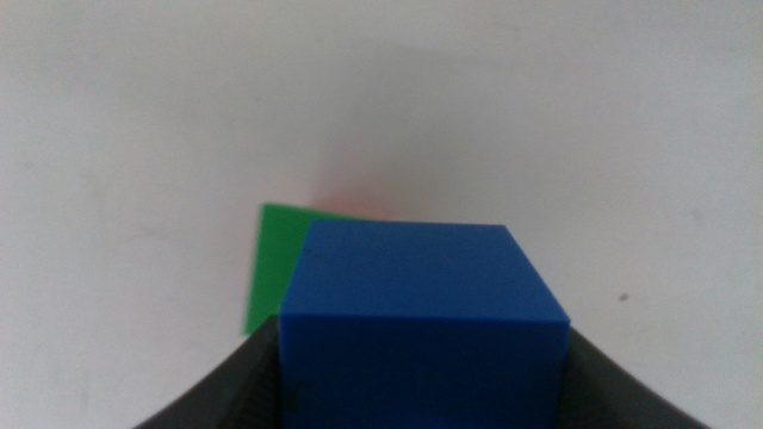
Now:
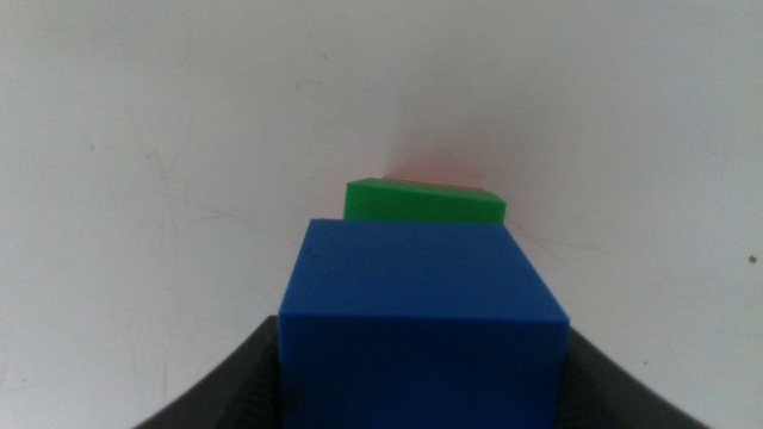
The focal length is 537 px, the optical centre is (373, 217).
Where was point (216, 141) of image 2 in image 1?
[151, 165]
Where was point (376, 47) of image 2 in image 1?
[303, 91]
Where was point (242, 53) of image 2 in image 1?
[181, 87]
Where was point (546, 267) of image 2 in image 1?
hidden
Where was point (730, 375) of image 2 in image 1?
hidden
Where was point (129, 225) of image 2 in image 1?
[61, 240]
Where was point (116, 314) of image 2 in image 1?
[41, 324]
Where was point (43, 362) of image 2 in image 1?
out of view
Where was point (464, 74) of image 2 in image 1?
[380, 120]
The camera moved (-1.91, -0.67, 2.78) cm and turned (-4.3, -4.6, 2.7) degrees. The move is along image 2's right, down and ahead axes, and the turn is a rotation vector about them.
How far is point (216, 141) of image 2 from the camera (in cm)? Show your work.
In image 1: (151, 165)
Lens distortion: small
Corrected for the turn = (151, 165) rotated by (4.3, 4.6, -2.7) degrees = (195, 135)
Parallax in x = 195 − 216 = -21 px
Pixels from centre = 195 − 373 = -178 px
Depth = (focal length × move right − pixels from centre × move ahead) ÷ parallax = (537 × (-1.91) − (-178) × 2.78) ÷ (-21) = (-1025.67 − (-494.84)) ÷ (-21) = -530.83 ÷ (-21) = 25.3 cm
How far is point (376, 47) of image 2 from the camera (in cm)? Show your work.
In image 1: (303, 91)
Lens distortion: small
Corrected for the turn = (303, 91) rotated by (4.3, 4.6, -2.7) degrees = (339, 51)
Parallax in x = 339 − 376 = -37 px
Pixels from centre = 339 − 373 = -34 px
Depth = (focal length × move right − pixels from centre × move ahead) ÷ parallax = (537 × (-1.91) − (-34) × 2.78) ÷ (-37) = (-1025.67 − (-94.52)) ÷ (-37) = -931.15 ÷ (-37) = 25.2 cm
